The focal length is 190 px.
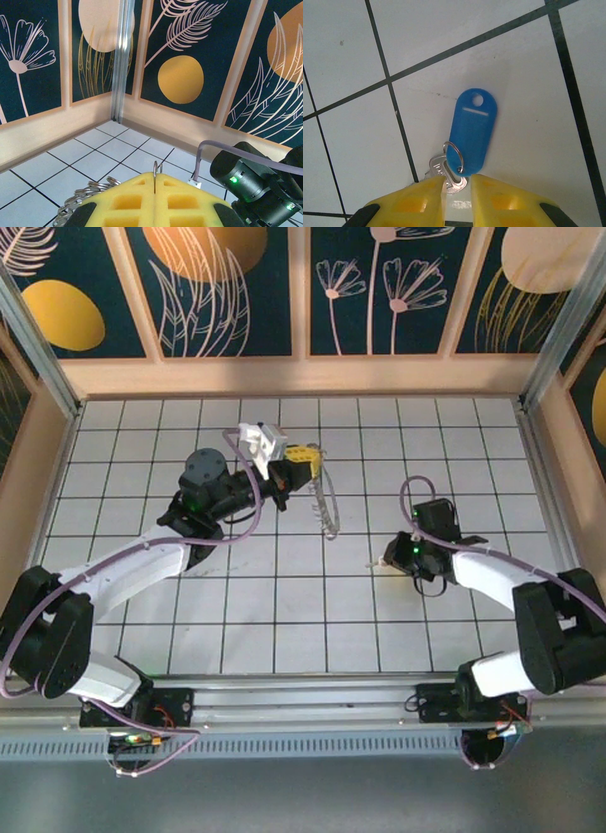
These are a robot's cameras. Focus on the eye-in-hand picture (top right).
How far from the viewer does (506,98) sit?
91 millimetres

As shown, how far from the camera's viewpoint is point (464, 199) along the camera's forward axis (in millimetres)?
110

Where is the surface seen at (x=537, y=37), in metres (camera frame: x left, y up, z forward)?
(-0.036, 0.034, 0.081)

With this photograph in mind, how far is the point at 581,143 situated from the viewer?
8.0cm

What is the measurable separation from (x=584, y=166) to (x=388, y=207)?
3.17 inches

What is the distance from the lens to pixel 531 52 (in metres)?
0.083

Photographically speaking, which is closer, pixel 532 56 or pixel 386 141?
pixel 532 56

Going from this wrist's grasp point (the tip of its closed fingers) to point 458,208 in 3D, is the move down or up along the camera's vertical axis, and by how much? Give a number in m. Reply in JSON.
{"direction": "down", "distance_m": 0.022}

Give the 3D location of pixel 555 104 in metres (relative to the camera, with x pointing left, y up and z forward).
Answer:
(-0.044, 0.005, 0.082)

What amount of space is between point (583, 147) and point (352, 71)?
153mm

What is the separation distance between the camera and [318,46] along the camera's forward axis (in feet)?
0.513

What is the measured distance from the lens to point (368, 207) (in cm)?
6.3

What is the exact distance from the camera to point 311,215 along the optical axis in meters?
0.208

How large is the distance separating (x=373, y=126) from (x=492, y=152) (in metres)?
0.090

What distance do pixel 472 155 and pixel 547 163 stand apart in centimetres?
3.6

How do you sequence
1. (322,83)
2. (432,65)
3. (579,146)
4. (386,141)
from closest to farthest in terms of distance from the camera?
(579,146), (432,65), (386,141), (322,83)

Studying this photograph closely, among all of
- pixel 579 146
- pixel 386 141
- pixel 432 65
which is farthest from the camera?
pixel 386 141

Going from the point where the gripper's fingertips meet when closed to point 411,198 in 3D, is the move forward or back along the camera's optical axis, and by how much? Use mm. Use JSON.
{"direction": "back", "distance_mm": 22}

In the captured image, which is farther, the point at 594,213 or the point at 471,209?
the point at 471,209

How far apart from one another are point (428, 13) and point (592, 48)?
0.269 feet

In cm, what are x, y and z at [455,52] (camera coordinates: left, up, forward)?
(0.0, 3.4, 10.0)

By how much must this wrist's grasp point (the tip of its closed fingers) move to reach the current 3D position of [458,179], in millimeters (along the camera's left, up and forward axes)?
(0, -4, 18)

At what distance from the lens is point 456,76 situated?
0.102 m

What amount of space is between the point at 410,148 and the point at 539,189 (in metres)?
0.080

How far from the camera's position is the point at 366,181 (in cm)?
15.2

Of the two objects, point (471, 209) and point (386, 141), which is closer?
point (471, 209)

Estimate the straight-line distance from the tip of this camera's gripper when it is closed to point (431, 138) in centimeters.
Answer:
3.5
